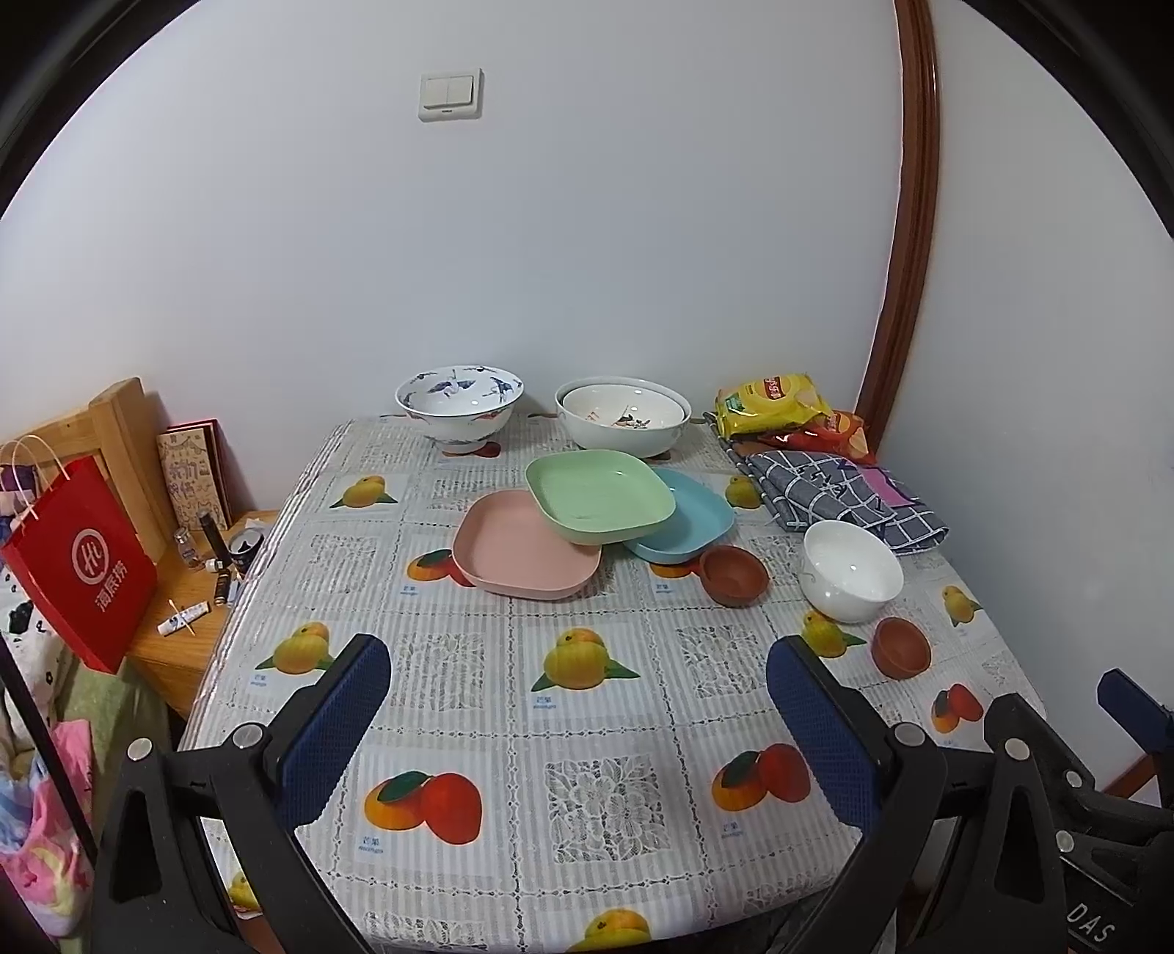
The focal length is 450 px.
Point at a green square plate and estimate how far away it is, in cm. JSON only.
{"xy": [596, 498], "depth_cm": 48.5}
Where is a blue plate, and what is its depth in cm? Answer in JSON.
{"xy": [703, 518], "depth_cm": 50.9}
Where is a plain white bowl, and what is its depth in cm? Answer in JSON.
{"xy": [853, 574], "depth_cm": 42.7}
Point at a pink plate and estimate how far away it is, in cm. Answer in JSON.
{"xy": [507, 548], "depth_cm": 45.4}
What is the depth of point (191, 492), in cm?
62.9
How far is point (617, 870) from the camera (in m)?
0.220
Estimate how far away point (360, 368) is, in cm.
64.2
